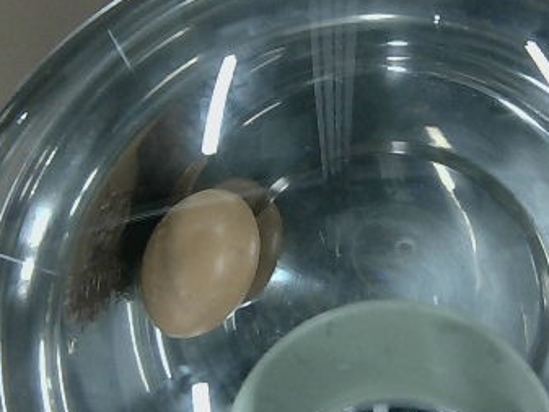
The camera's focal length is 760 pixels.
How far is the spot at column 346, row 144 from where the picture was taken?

Depth: 0.279 m.

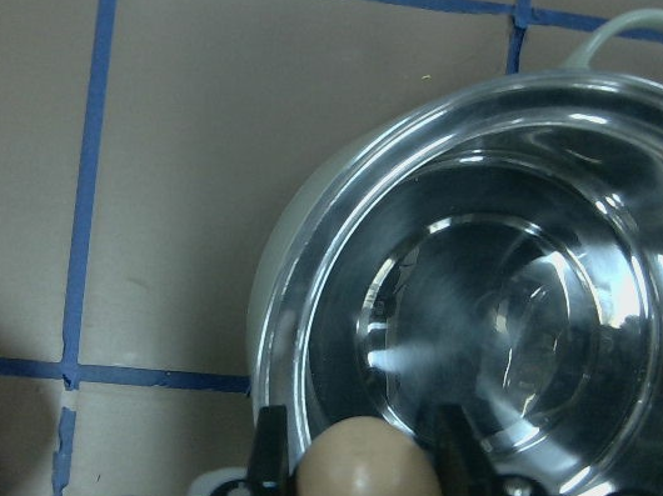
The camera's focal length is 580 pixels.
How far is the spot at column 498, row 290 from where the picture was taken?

Depth: 0.321 m.

